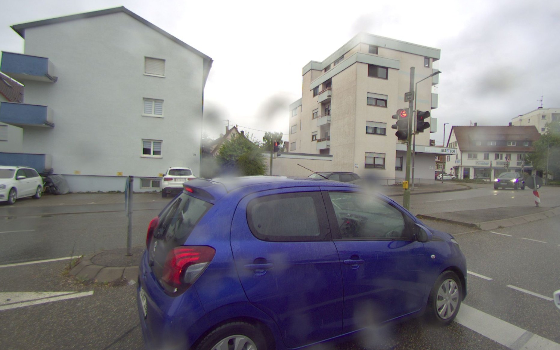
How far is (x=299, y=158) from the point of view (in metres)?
20.2

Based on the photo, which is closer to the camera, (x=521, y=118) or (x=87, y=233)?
(x=87, y=233)

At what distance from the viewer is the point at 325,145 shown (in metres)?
33.9

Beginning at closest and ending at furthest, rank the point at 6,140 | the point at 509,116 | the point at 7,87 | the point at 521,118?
the point at 6,140
the point at 7,87
the point at 521,118
the point at 509,116

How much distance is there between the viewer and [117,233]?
1901 centimetres

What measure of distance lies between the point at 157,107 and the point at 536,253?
21919mm

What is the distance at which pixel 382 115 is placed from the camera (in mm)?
30201

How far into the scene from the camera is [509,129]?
68997 mm

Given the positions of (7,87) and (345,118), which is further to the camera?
(7,87)

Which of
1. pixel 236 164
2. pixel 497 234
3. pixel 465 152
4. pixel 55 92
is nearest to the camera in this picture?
pixel 497 234

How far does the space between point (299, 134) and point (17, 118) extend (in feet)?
102

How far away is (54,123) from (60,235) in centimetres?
649

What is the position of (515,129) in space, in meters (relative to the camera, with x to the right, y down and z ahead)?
(54.81, -10.23, 68.71)

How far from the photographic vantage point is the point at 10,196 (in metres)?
11.7

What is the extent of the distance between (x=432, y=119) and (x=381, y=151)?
9.62m

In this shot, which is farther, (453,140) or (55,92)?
(453,140)

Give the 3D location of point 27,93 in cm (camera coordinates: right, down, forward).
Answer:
(-1484, -462, 1749)

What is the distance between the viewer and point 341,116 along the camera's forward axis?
3130 centimetres

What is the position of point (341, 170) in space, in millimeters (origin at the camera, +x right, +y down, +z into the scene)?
(6486, -476, 30970)

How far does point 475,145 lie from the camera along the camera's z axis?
67.4 metres

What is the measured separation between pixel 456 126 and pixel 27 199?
81.2m

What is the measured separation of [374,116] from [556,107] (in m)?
64.8

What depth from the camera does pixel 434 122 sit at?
115ft
